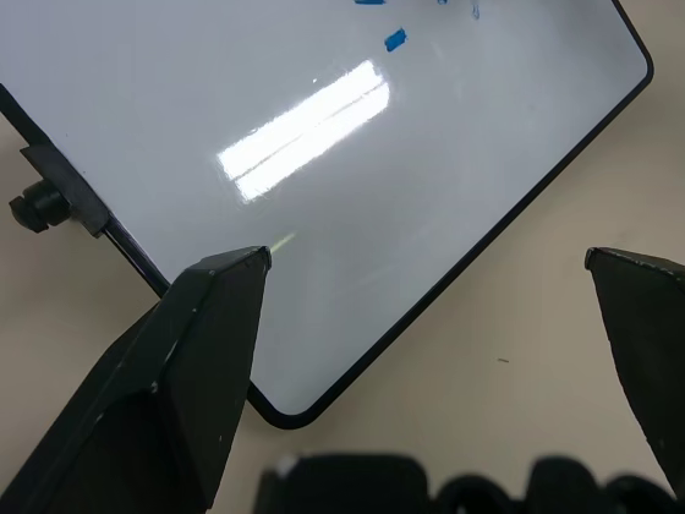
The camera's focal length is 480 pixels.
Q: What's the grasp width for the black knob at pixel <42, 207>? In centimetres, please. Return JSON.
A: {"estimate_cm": 1.1}
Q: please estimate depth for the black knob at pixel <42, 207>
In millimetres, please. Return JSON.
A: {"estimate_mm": 109}
